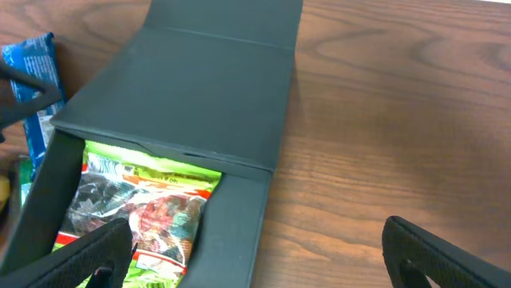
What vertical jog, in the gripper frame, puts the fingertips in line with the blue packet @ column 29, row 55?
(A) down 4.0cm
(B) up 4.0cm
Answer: B
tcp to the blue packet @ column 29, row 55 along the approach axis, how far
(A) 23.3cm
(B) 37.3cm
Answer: A
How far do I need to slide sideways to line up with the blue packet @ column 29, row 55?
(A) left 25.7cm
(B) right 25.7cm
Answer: A
